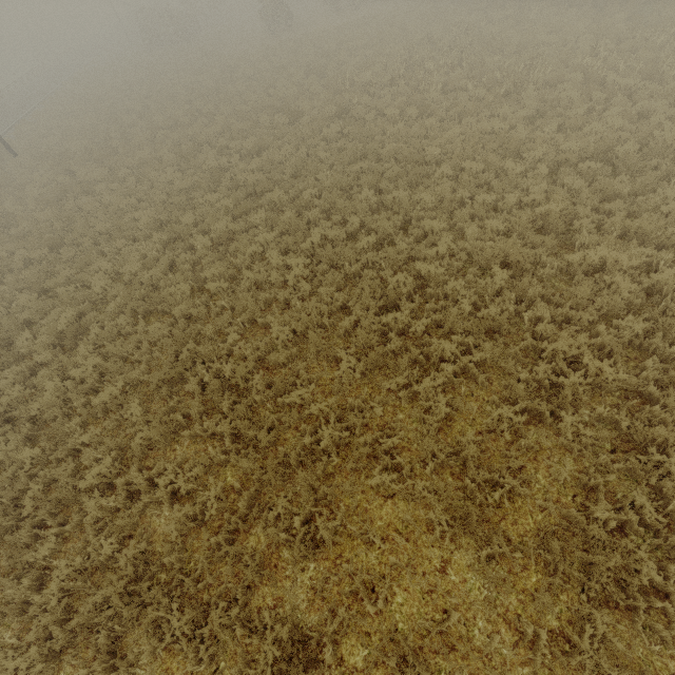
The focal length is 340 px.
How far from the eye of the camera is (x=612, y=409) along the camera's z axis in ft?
18.5

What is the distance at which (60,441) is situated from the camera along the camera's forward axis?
7.14 metres

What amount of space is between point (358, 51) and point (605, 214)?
20.0 m

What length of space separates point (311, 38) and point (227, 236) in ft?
79.7

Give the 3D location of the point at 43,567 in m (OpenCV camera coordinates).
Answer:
(-5.12, 4.02, 5.88)

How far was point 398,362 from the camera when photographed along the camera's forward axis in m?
6.45

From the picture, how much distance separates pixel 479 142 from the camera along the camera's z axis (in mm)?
11336

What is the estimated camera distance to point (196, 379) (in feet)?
24.3

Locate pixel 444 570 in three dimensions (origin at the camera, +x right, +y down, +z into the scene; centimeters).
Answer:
(151, 329, 477)

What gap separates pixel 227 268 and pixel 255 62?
2302 cm

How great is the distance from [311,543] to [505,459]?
3.35 meters

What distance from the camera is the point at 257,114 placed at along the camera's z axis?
17.0 metres

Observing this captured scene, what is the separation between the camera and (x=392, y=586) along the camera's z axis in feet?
15.7

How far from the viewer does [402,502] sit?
5.41 m

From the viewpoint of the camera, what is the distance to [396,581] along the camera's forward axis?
4.80 meters

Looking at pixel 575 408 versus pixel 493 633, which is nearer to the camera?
pixel 493 633

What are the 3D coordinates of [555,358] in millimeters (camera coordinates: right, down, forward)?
(3935, 372, 6098)

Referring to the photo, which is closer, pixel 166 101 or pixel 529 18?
pixel 529 18

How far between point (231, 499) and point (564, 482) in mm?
5438

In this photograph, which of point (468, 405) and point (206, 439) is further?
point (206, 439)

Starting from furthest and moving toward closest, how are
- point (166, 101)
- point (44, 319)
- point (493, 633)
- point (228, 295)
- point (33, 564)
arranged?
point (166, 101) > point (44, 319) > point (228, 295) > point (33, 564) > point (493, 633)

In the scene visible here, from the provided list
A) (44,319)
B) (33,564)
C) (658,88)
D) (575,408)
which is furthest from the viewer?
(658,88)

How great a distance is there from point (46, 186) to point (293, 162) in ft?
45.5
